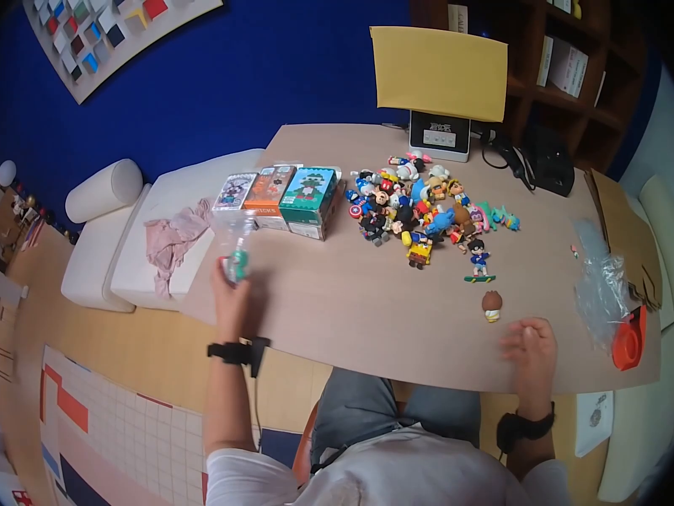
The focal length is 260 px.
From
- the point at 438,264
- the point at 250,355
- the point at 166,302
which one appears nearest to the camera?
the point at 250,355

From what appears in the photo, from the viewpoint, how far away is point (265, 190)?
501 mm

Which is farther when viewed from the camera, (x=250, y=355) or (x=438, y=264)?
(x=438, y=264)

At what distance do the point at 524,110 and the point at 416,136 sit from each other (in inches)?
16.06

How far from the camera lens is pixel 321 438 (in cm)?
46.6

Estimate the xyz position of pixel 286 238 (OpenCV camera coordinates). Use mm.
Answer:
(-106, -31, 537)

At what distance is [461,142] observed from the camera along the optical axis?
1.782 feet

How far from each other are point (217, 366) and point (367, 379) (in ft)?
1.216

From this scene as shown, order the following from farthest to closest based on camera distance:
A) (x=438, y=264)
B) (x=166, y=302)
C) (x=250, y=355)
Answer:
1. (x=166, y=302)
2. (x=438, y=264)
3. (x=250, y=355)

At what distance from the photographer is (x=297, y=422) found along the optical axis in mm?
924

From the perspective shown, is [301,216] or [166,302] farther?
[166,302]

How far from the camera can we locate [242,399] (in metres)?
0.348

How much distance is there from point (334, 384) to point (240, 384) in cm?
27.7

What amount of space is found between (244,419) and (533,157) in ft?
2.727

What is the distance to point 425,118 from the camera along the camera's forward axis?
1.749 feet

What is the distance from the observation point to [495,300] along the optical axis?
37.9 cm

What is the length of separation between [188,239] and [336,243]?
2.851ft

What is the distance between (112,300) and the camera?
3.803 feet

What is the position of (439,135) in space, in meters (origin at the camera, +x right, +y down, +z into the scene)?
(0.252, -0.286, 0.551)

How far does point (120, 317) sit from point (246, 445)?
5.305 feet

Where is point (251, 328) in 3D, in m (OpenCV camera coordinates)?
(-0.156, 0.138, 0.443)

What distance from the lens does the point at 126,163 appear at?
125.9cm
